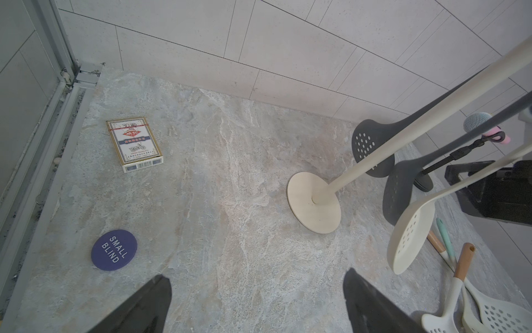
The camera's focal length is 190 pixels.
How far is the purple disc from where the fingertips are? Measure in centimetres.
23.5
